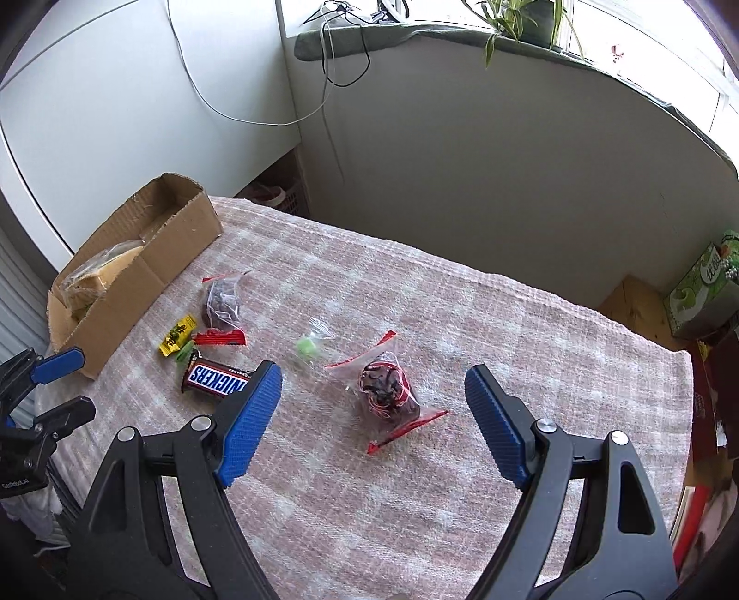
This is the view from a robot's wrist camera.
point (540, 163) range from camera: 17.7in
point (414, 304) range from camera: 9.0in
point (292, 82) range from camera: 21.4in
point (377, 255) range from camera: 10.3in
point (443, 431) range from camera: 6.7in
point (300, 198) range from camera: 33.1in
